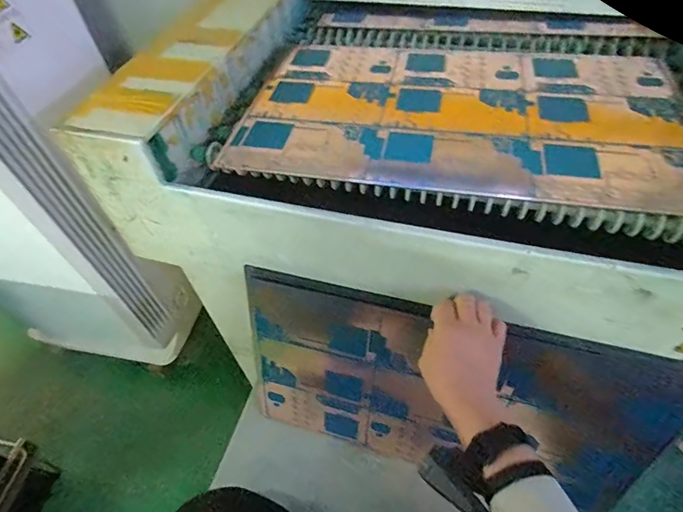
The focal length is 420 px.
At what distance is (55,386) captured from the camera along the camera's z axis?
158.9 cm

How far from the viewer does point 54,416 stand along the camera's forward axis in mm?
1563

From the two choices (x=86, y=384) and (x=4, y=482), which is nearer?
(x=4, y=482)

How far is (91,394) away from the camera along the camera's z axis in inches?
63.26

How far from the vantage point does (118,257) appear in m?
1.19

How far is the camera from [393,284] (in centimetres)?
59.0

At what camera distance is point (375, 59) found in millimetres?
738

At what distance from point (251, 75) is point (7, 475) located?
1.21m

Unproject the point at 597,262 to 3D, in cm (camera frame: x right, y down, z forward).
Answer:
(26.6, 0.7, 44.1)

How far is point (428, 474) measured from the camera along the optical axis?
422 millimetres

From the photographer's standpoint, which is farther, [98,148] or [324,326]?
[324,326]

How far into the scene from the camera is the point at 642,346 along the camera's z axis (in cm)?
53.1

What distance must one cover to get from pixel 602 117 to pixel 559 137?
8.2cm

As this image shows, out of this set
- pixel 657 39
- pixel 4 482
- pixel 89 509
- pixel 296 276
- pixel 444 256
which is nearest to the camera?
pixel 444 256

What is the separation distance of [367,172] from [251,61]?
0.39m

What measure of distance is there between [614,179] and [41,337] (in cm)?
185.4

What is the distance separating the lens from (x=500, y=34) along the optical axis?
0.79m

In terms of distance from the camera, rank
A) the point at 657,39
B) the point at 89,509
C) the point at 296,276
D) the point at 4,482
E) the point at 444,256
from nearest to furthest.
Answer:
the point at 444,256, the point at 296,276, the point at 657,39, the point at 4,482, the point at 89,509

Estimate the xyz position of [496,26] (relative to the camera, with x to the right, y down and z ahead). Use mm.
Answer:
(297, -442, 808)

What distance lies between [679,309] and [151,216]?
692 mm

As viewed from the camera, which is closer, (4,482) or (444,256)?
(444,256)

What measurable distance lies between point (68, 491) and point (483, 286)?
1.75m

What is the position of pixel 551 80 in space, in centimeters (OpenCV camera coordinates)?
(33.1, -27.6, 66.5)
